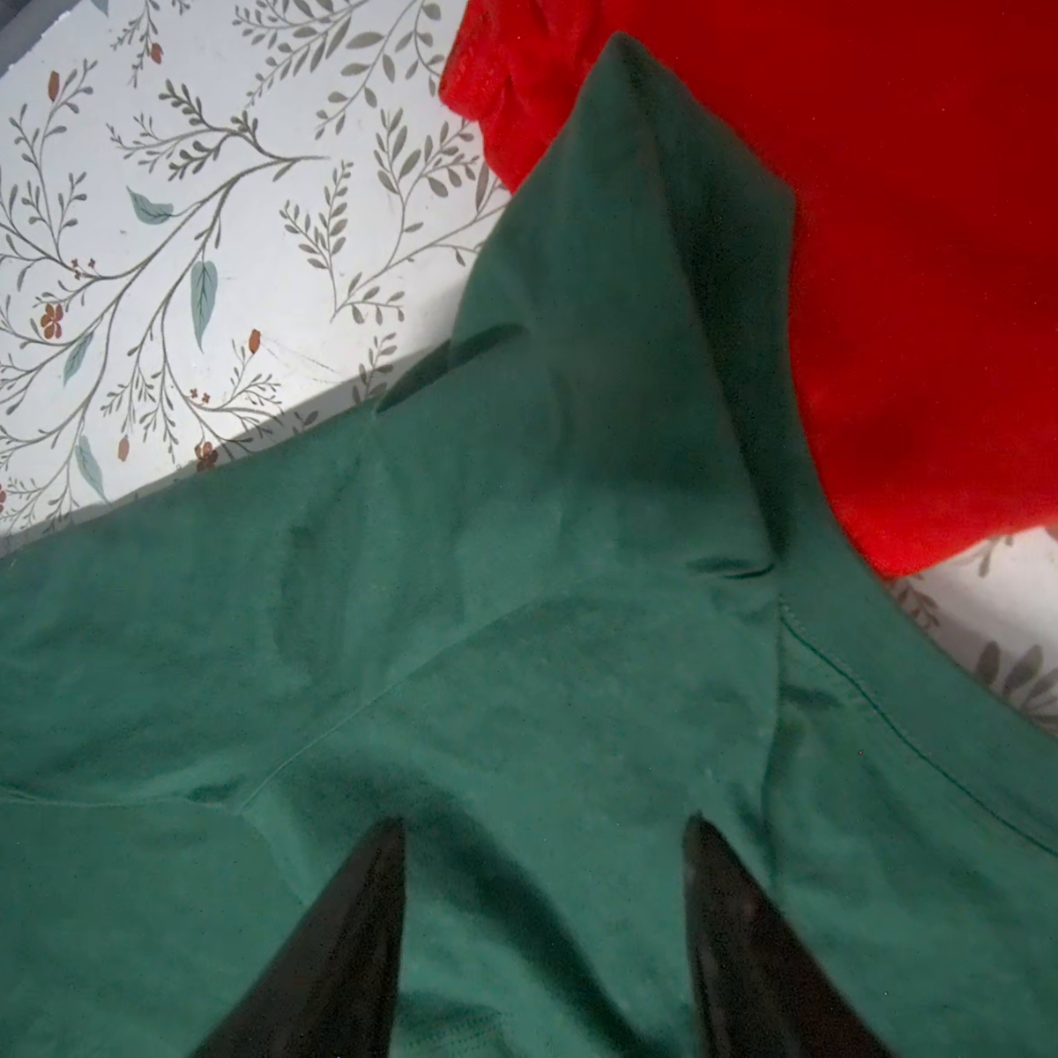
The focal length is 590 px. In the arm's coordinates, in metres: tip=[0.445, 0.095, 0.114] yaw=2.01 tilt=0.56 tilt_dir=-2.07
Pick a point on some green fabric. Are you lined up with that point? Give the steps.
Green fabric: pixel (525, 614)
Going straight down, the gripper lands at: (637, 696)
Error right in the picture ≈ -0.035 m
Error up in the picture ≈ 0.021 m
Picture right, in the arm's axes = (cos(yaw), sin(yaw)) = (cos(2.01), sin(2.01)) = (-0.425, 0.905)
Picture up, in the arm's axes = (-sin(yaw), cos(yaw)) = (-0.905, -0.425)
Move = error right × picture right + error up × picture up = -0.035 × (-0.425, 0.905) + 0.021 × (-0.905, -0.425) = (-0.004, -0.041) m
Goal = tip + move = (0.445, 0.095) + (-0.004, -0.041) = (0.441, 0.054) m
Length of the move = √((-0.004)² + (-0.041)²) = 0.041 m
Lined up (within 0.02 m)? 0.041 ≥ 0.02, so no
